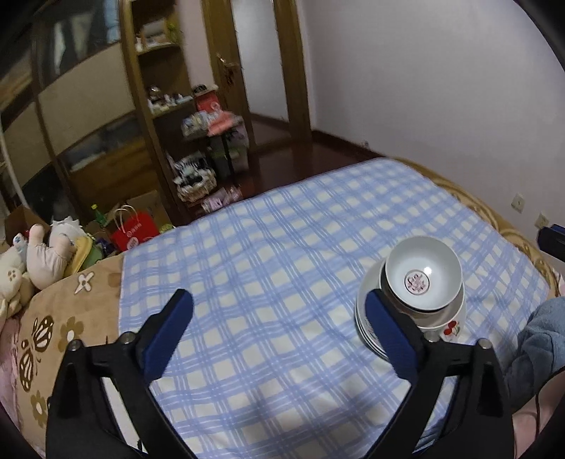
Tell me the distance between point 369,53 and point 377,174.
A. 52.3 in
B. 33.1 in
A.
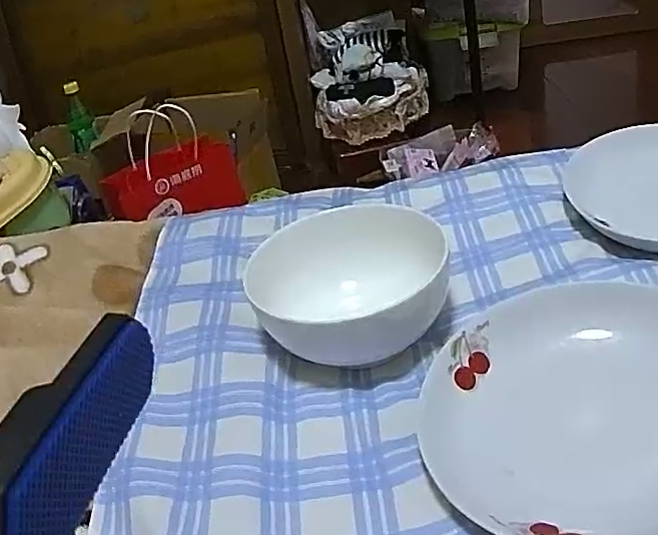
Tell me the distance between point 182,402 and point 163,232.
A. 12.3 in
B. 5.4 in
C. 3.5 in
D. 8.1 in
D.
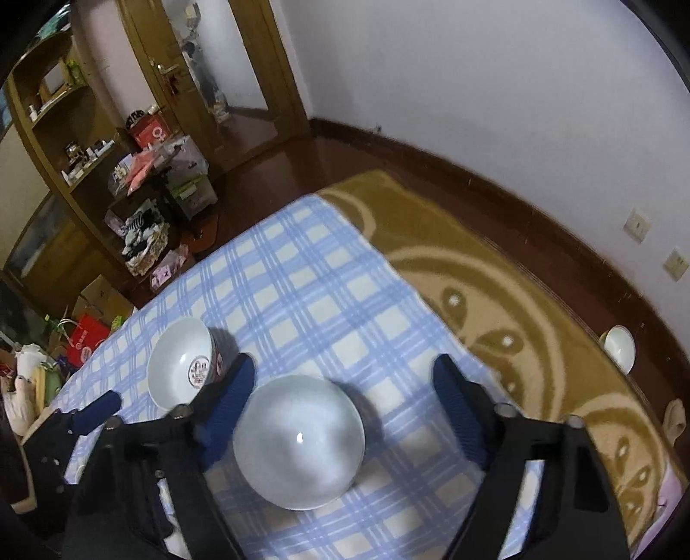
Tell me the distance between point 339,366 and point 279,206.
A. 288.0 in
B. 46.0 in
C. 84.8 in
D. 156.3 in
B.
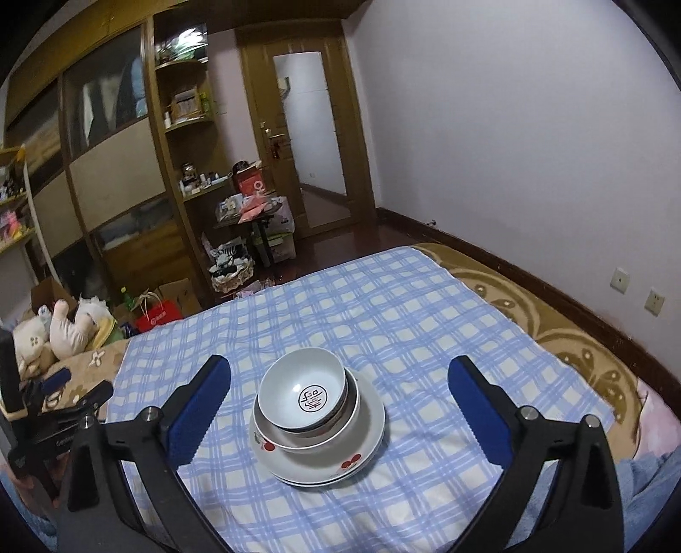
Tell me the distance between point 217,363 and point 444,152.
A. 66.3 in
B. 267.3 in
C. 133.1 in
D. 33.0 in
A.
